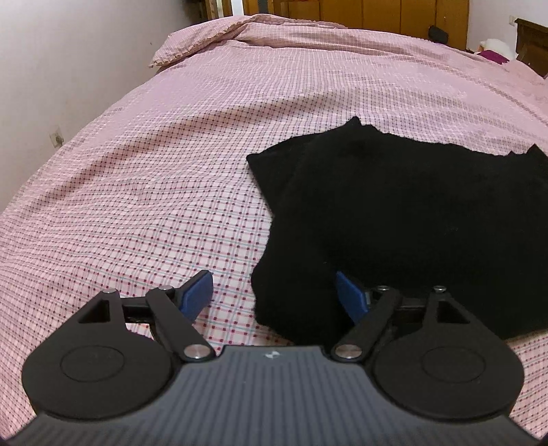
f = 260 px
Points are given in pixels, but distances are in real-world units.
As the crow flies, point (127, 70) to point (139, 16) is 58.1 cm.
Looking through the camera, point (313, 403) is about 4.4 cm away.
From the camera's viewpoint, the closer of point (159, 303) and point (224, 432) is point (224, 432).
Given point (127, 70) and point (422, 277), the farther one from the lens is point (127, 70).
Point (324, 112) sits 33.6 cm from the camera.
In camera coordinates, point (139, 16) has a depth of 153.0 cm.
